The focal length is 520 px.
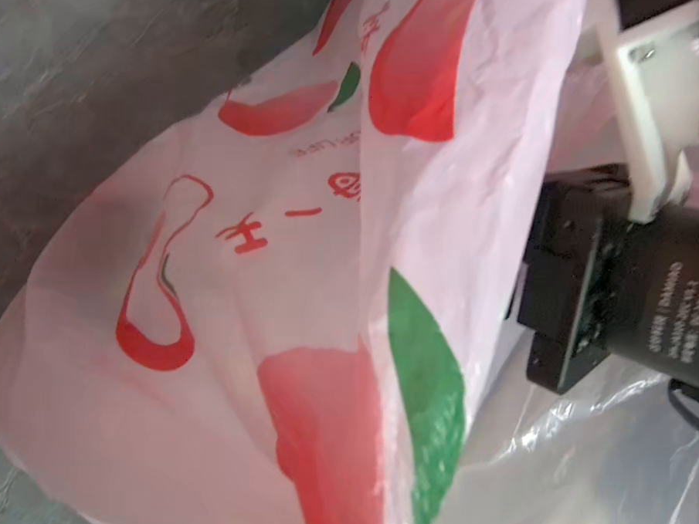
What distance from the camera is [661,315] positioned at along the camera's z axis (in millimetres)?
167

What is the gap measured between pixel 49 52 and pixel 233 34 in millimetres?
94

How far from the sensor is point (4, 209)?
250 mm

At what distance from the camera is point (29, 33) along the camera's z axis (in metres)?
0.269

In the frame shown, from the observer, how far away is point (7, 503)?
0.228 metres

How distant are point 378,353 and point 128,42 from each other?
0.265 meters

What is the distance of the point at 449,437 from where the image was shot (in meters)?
0.082

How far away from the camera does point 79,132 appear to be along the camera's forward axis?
267 mm

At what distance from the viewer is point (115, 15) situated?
28.4 centimetres

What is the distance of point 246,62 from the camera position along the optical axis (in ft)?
0.994

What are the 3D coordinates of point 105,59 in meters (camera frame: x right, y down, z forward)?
(-0.125, -0.097, 0.278)

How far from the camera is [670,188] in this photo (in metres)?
0.180

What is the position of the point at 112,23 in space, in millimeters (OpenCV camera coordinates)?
(-123, -116, 283)

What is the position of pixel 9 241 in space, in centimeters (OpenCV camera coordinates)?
(-15.7, -0.8, 24.8)

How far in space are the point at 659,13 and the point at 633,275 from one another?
79 millimetres

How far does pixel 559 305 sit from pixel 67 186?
23.0cm

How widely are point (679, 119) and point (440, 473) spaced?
0.517 ft
